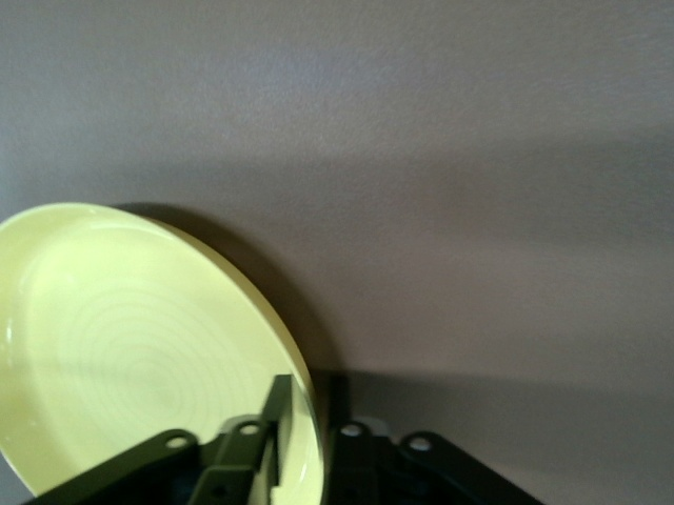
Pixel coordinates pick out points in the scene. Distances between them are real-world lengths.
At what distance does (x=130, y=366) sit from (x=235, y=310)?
0.070 meters

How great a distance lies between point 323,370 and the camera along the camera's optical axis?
6.13 inches

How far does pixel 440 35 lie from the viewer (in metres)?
0.113

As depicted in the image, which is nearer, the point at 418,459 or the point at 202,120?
the point at 418,459

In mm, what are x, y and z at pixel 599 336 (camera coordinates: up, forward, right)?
(-24, 120, 78)

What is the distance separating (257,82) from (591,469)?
0.167 meters

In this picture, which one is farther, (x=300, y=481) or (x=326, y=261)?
(x=300, y=481)

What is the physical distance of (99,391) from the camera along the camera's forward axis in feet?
0.647

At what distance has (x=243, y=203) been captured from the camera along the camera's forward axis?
0.478 feet

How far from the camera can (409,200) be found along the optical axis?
0.128 metres

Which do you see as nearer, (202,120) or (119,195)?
(202,120)

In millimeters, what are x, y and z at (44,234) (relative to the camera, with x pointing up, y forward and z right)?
(8, 170, -124)

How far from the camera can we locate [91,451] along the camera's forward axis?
0.690ft

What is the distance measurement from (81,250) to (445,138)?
0.153m

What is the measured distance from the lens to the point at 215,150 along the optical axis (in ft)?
0.471

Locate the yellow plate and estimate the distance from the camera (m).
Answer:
(127, 338), 0.180 m

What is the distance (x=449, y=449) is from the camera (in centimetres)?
10.7

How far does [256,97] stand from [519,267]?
0.100 meters
